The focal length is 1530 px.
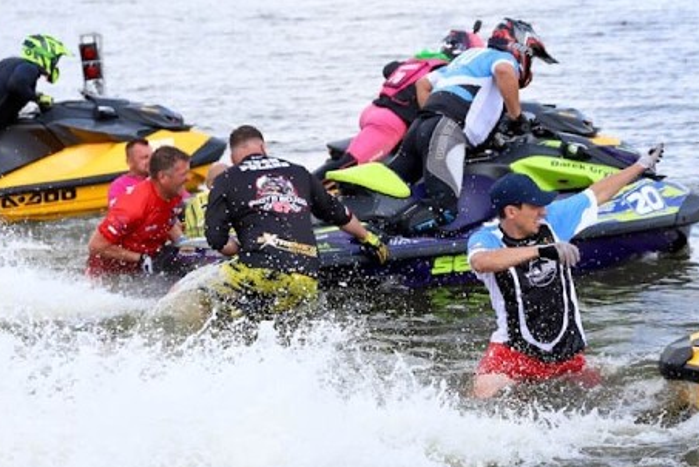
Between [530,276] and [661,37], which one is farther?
[661,37]

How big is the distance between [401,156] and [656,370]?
11.3 ft

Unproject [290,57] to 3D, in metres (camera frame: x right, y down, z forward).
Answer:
(-1.49, -4.46, 38.61)

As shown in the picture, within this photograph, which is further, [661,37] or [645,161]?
[661,37]

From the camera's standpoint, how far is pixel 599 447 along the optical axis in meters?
7.84

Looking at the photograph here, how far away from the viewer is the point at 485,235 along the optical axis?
8231 mm

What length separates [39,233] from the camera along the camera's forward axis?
14770 mm

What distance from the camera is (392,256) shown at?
11.6m

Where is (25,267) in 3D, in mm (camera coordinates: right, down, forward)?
(-2700, 283, 12655)

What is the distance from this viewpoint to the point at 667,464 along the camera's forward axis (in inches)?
298

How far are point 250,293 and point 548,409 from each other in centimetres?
224

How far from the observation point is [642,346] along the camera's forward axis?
10287mm

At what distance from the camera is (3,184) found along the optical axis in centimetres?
1520

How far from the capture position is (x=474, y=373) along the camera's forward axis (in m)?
9.64

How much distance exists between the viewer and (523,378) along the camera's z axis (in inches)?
332

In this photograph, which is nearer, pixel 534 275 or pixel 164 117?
pixel 534 275

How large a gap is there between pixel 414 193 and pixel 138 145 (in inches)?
86.4

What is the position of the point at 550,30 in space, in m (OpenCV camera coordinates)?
(6.24, -6.34, 47.58)

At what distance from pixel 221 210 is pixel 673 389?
3.03 m

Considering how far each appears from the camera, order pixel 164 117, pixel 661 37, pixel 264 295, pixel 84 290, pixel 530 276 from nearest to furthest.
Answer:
pixel 530 276 → pixel 264 295 → pixel 84 290 → pixel 164 117 → pixel 661 37

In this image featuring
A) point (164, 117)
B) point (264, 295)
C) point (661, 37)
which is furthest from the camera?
point (661, 37)

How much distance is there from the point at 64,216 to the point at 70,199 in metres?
0.18

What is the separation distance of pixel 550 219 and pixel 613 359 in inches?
69.6
